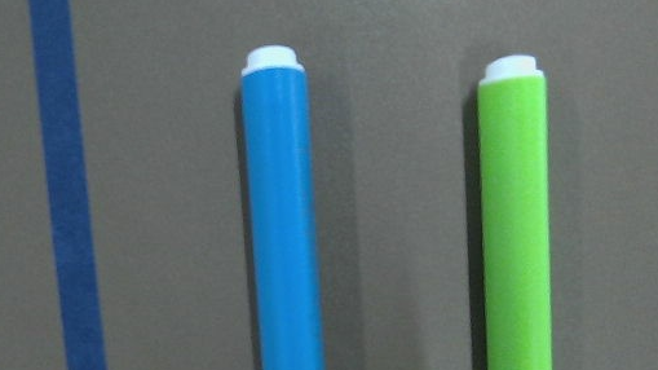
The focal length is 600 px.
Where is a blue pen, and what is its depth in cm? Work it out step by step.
Pixel: (275, 96)
Edges: (258, 313), (319, 309)
Size in the image = sqrt((319 - 258)^2 + (313 - 309)^2) = 61 px
Physical size ≈ 1.4 cm
Depth = focal length * physical size / size in the image = 600 * 1.4 / 61 = 13.8 cm
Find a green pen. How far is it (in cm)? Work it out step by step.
Pixel: (513, 86)
Edges: (487, 316), (550, 314)
Size in the image = sqrt((550 - 487)^2 + (316 - 314)^2) = 63 px
Physical size ≈ 1.4 cm
Depth = focal length * physical size / size in the image = 600 * 1.4 / 63 = 13.3 cm
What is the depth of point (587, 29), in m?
0.15
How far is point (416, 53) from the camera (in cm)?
15.0
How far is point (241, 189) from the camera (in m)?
0.15
